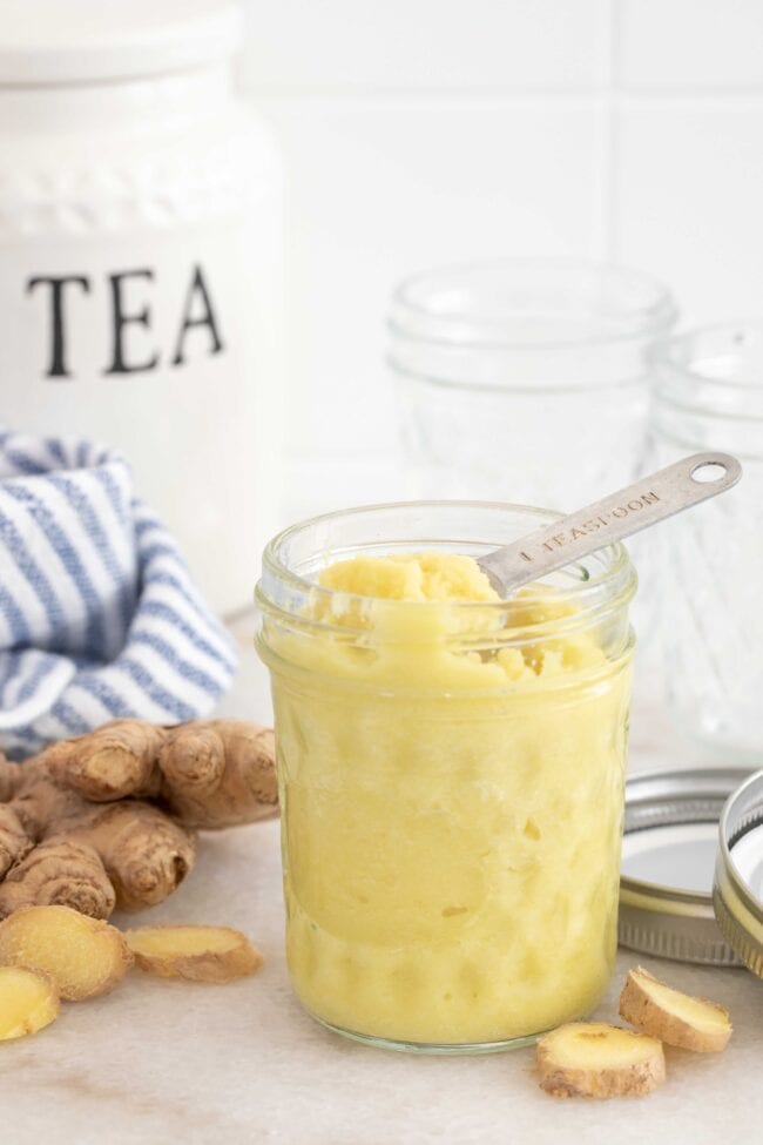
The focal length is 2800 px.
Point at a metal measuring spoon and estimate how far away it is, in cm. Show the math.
Position in the image: (610, 519)
Edges: (488, 578), (735, 460)
Size in pixels = √((735 - 488)² + (578 - 460)²) = 274 px
True size ≈ 5.0 cm
Depth = focal length × true size / size in pixels = 2800 × 5.0 / 274 = 51.1 cm
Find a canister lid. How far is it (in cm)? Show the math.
Position in the image: (675, 864)
Edges: (670, 956), (680, 770)
Size in pixels = √((680 - 670)² + (956 - 770)²) = 186 px
True size ≈ 3.9 cm
Depth = focal length × true size / size in pixels = 2800 × 3.9 / 186 = 58.7 cm
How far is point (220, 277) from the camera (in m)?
0.693
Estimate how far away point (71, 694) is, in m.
0.630
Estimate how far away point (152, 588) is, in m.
0.649
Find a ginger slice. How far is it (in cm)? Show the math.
Position in the image: (194, 952)
Edges: (128, 944), (262, 960)
Size in pixels = √((262 - 128)² + (960 - 944)²) = 135 px
True size ≈ 2.6 cm
Depth = focal length × true size / size in pixels = 2800 × 2.6 / 135 = 53.9 cm
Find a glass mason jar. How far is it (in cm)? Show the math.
Position in the image: (445, 783)
Edges: (431, 502), (464, 1046)
Size in pixels = √((464 - 431)² + (1046 - 502)²) = 545 px
True size ≈ 9.9 cm
Depth = focal length × true size / size in pixels = 2800 × 9.9 / 545 = 50.9 cm
